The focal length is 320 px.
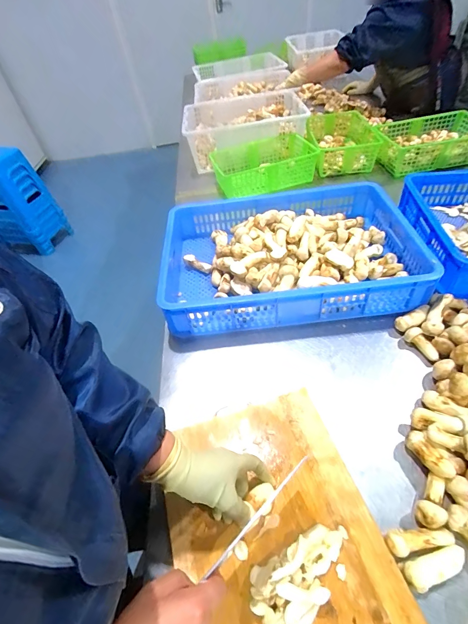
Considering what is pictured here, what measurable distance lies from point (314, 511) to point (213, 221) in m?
0.775

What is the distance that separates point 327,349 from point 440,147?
3.155 feet

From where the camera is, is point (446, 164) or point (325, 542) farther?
point (446, 164)

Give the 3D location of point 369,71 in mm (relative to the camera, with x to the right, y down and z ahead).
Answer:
(742, -1322, 1751)

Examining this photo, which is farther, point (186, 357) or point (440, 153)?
point (440, 153)

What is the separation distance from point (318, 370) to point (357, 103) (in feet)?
5.878

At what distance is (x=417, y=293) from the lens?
0.684 m

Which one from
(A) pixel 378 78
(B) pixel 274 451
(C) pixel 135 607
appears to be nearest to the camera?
(C) pixel 135 607

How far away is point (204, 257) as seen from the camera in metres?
0.908

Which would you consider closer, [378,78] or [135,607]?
[135,607]

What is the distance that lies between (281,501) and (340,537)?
0.089m

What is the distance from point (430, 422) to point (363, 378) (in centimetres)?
13.6

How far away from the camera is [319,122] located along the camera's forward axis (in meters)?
1.489

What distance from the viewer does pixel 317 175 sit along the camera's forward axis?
1.220 metres

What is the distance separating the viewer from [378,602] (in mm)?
393

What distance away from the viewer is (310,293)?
25.47 inches

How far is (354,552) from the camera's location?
16.79 inches

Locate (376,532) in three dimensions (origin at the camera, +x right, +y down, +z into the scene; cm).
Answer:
(19.6, 30.4, 43.9)

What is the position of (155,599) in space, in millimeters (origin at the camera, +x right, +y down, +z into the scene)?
(-70, 256, 286)

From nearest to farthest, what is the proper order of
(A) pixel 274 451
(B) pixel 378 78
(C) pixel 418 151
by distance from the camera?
(A) pixel 274 451 < (C) pixel 418 151 < (B) pixel 378 78

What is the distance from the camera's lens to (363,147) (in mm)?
1152

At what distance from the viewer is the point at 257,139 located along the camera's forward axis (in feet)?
4.072

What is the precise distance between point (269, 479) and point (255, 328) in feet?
1.041
